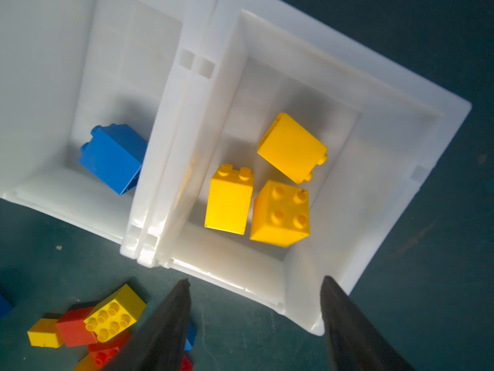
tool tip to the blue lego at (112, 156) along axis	8.0 centimeters.
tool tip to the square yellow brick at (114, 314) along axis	6.8 centimeters.
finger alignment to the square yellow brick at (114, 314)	13.7 centimeters to the left, then 12.1 centimeters down.
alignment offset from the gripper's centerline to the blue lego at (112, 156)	10.1 centimeters to the left, then 3.4 centimeters up.
